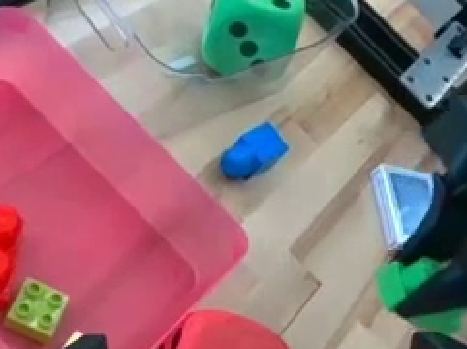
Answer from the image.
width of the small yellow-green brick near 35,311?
Maybe 3.4 cm.
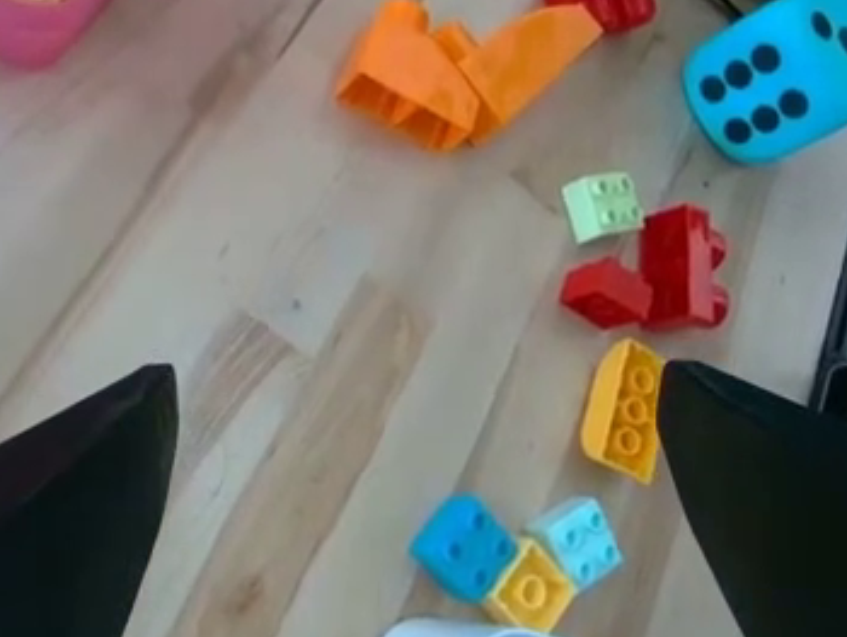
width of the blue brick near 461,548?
Maybe 3.7 cm.
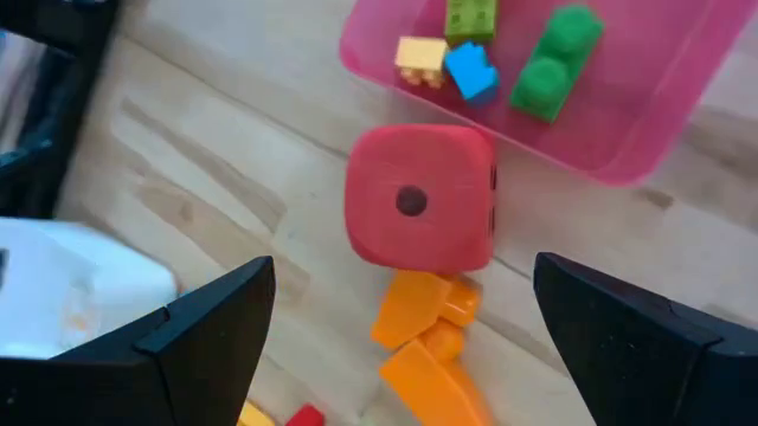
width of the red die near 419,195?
Maybe 8.1 cm.
